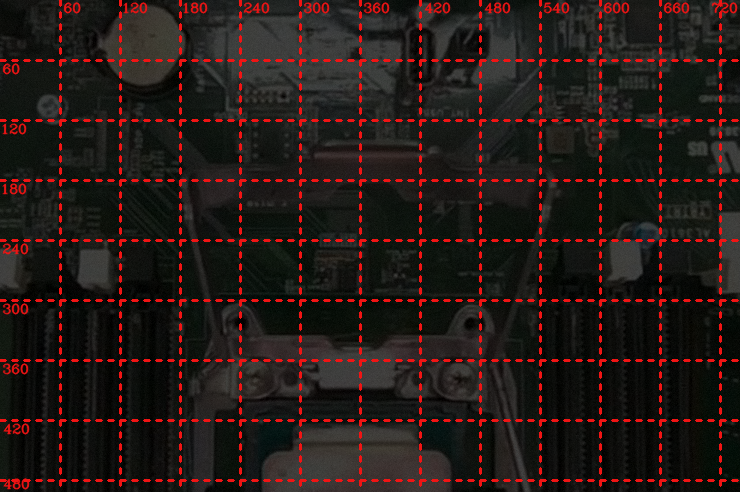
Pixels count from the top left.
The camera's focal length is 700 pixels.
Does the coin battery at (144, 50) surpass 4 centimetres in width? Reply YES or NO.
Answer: NO
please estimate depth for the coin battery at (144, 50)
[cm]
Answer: 16.5
